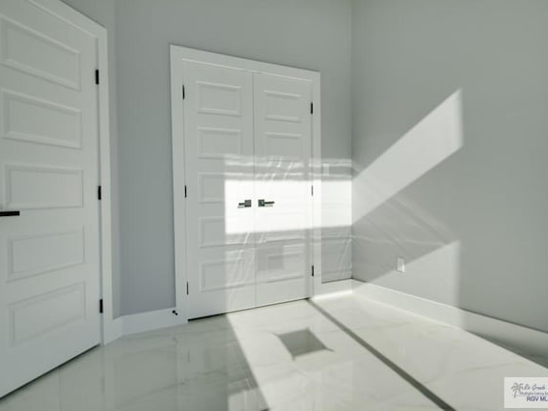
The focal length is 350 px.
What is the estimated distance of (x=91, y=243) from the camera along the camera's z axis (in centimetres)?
251

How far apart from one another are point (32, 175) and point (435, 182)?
2.95 metres

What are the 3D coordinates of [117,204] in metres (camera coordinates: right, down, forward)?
(-1.21, -0.01, 2.72)

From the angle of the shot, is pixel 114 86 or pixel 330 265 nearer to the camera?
pixel 114 86

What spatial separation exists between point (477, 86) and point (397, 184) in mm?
1034

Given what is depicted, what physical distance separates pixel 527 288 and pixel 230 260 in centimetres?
225

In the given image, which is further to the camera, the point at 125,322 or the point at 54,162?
the point at 125,322

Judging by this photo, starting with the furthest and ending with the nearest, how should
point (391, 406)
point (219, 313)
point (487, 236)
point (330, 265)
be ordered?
point (330, 265) → point (219, 313) → point (487, 236) → point (391, 406)

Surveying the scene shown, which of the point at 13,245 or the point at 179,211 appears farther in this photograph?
the point at 179,211

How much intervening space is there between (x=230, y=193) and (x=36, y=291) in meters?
1.63

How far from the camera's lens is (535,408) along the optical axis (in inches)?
70.6

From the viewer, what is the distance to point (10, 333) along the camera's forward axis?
1.96 m

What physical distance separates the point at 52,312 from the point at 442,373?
2415 mm

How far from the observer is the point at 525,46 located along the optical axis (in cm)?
239

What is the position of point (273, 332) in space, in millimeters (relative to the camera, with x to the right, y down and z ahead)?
(-5, 995, 2778)

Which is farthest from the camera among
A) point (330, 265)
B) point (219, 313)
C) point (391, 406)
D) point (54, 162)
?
point (330, 265)

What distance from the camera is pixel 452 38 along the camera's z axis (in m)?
2.84

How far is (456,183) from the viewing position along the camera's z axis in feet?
9.32

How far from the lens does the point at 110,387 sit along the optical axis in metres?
2.00

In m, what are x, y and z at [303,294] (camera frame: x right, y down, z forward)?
(0.30, 0.91, 3.63)

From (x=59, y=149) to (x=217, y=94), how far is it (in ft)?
4.52

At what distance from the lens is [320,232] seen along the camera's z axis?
3.70 metres

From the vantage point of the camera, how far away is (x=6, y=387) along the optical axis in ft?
6.28
